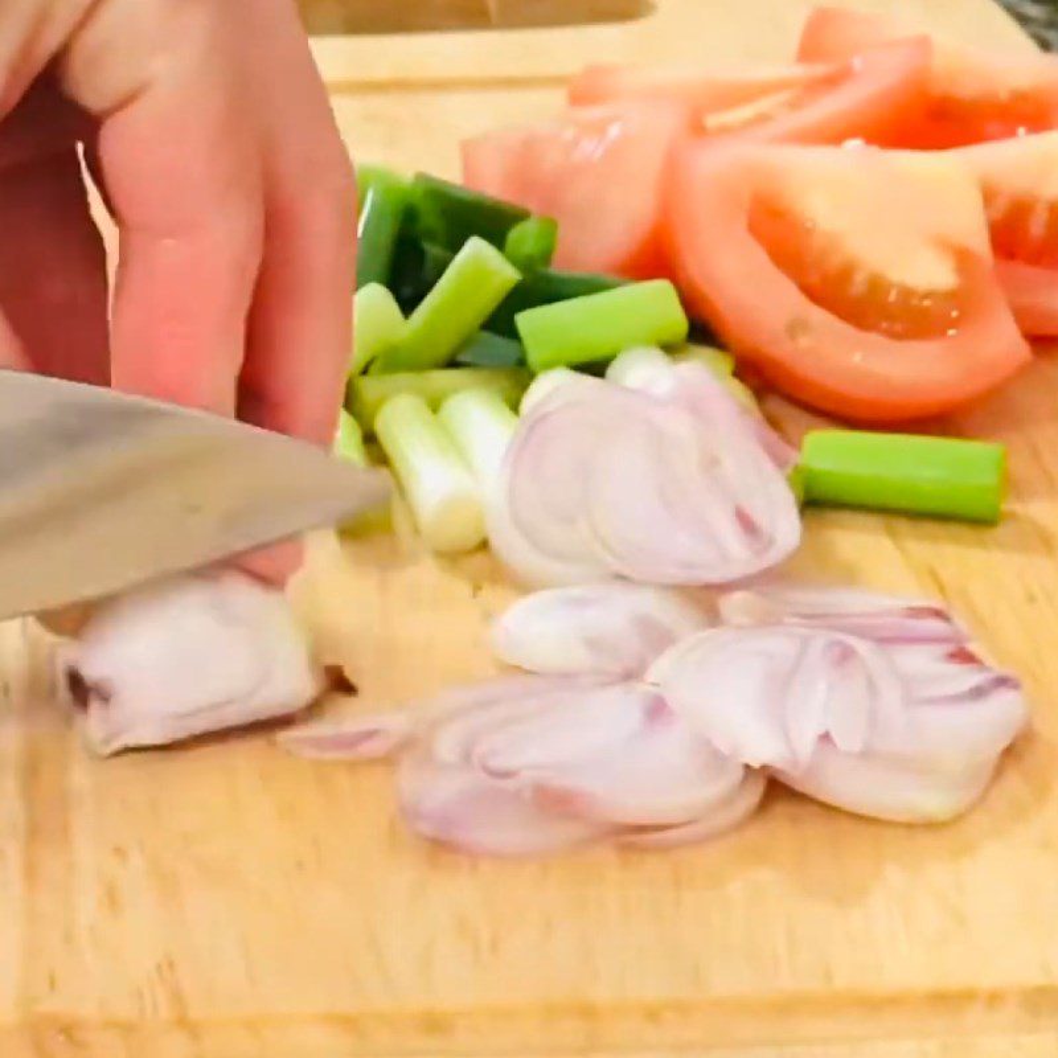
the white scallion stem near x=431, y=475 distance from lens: 39.5 centimeters.
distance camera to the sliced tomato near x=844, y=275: 42.7 centimeters.
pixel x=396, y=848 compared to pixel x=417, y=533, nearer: Pixel x=396, y=848.
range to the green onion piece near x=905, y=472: 39.8 centimeters.
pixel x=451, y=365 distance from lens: 42.7 centimeters.
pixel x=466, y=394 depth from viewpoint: 41.7 centimeters.
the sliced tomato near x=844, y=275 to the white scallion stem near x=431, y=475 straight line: 7.4 centimeters.
